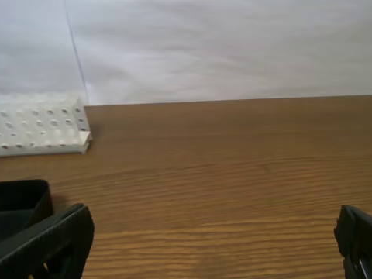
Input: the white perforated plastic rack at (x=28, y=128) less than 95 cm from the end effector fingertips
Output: Yes.
